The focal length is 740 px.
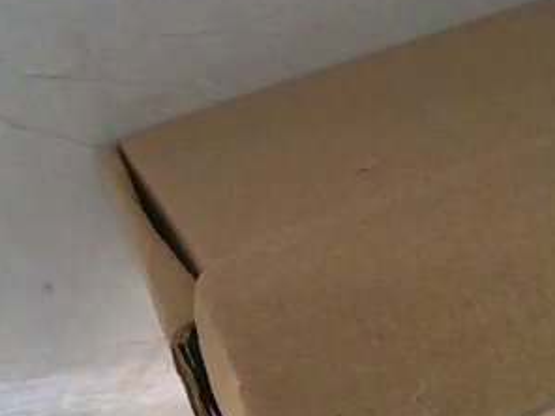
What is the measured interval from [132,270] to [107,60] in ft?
0.240

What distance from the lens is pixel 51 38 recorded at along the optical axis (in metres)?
0.242

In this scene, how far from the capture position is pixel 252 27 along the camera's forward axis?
259 millimetres

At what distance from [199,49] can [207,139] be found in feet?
0.157

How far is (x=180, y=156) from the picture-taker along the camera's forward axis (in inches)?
8.46

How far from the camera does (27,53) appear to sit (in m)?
0.241

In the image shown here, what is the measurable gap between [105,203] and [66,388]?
0.235 ft

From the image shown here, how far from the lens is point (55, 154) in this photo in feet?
0.819

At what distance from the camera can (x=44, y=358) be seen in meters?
0.263

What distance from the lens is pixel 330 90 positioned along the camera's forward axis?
23.8cm

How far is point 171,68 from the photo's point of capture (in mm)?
255

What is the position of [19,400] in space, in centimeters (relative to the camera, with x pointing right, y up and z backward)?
(-9.4, -7.0, -26.4)

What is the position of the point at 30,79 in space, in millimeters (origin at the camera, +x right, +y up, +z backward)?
(-80, 41, -243)

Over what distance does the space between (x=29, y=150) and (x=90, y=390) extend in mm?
91

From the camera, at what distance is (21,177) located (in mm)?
248

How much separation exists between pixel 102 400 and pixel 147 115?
107mm

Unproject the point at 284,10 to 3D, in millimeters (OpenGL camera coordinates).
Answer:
(2, 68, -261)
